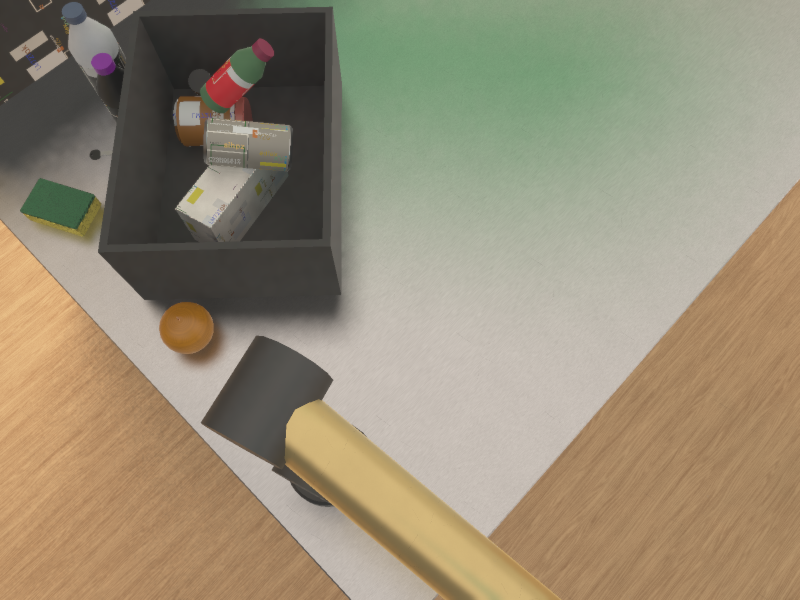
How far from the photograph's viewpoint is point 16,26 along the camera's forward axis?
1247mm

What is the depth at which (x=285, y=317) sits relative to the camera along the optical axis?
1018 mm

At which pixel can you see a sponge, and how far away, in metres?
(61, 207), 1.050 metres

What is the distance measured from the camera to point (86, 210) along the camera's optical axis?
105.1 centimetres

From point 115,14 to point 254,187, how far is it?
67.0cm

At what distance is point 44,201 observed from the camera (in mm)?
1054

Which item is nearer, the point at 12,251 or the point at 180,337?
the point at 180,337

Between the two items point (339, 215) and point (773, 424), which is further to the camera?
point (773, 424)

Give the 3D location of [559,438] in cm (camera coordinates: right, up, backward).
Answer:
(22.5, -19.6, -95.2)

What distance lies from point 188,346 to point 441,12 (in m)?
0.753

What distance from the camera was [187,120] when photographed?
3.468ft

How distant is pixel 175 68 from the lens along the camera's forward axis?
3.666ft

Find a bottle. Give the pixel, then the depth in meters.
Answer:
[236,76], 0.982 meters

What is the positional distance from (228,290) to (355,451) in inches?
19.58

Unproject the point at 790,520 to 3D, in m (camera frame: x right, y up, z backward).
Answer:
(0.962, -0.543, -1.661)

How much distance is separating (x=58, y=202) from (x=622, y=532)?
1428 mm

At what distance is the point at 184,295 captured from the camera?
101.5cm

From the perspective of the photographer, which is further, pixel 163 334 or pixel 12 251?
pixel 12 251

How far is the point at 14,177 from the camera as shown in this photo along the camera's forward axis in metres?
1.106
